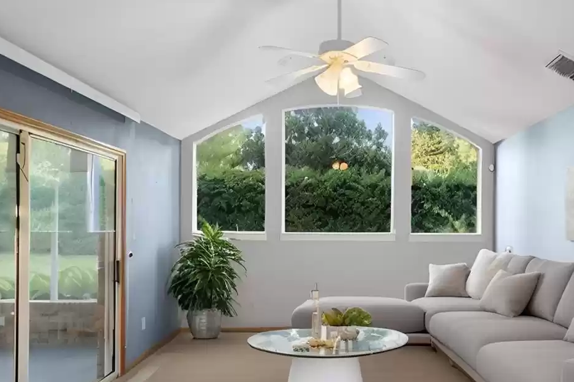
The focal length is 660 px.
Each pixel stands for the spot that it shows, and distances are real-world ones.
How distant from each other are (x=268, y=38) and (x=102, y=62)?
156cm

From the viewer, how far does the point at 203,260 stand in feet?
23.5

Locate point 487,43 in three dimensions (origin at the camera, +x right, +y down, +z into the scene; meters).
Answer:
(1.54, -1.13, 5.02)

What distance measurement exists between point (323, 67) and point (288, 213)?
3.86 m

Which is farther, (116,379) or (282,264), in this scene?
(282,264)

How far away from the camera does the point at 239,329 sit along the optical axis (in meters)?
7.88

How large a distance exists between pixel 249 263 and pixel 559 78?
166 inches

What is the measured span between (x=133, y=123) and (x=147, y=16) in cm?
220

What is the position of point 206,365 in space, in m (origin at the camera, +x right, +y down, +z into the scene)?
(-0.70, 1.54, 5.91)

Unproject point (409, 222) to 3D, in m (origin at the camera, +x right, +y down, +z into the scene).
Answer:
(1.49, 0.39, 7.95)

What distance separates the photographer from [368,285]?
25.9ft

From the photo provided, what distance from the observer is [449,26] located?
5004 millimetres

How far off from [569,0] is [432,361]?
10.6ft

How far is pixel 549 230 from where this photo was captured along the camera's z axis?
6.17m

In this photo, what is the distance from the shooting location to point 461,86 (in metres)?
6.42

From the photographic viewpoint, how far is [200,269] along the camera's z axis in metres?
7.17

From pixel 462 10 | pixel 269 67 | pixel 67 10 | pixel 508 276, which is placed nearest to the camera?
pixel 67 10

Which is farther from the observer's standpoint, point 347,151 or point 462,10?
point 347,151

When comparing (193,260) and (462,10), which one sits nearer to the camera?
(462,10)

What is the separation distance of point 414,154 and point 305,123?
1.39 m

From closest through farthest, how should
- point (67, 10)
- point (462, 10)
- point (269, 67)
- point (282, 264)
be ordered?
1. point (67, 10)
2. point (462, 10)
3. point (269, 67)
4. point (282, 264)

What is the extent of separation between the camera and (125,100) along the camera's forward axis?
5.57m

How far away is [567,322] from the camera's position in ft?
14.6
